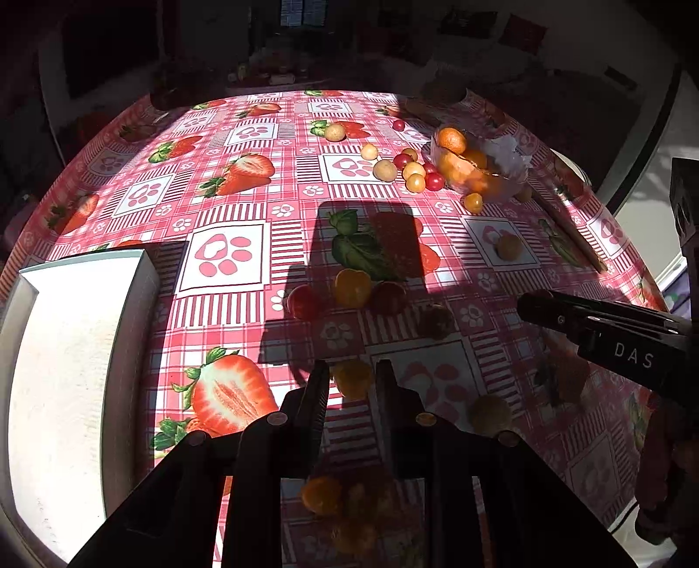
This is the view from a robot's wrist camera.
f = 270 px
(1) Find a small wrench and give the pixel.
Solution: I can't answer that: there isn't a small wrench in the photo.
(2) Checking: how far is the yellow fruit @ column 351, row 379 from my camera right now? Tell me briefly.
Solution: Maybe 13.2 cm.
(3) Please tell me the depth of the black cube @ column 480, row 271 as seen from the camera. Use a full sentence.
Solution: I can't tell, because I don't see any black cube.
